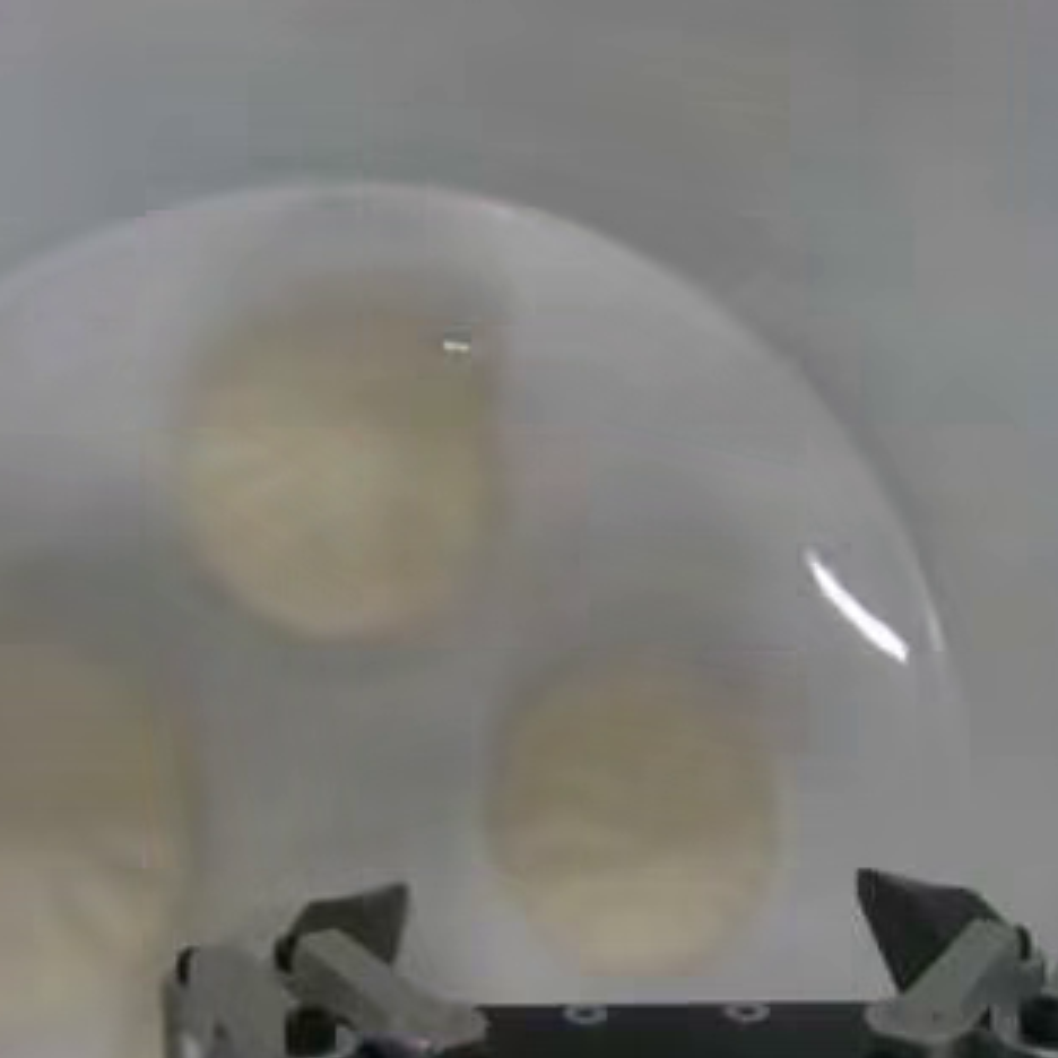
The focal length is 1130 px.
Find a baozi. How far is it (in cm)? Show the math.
Location: (635, 812)
Edges: (632, 662), (632, 971)
Size in the image = 971 - 662 = 309 px
True size ≈ 8.7 cm
Distance = focal length · true size / size in the image = 1130 · 8.7 / 309 = 31.8 cm
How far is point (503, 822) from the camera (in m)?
0.31
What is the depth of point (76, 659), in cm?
26.8
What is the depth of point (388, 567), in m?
0.30
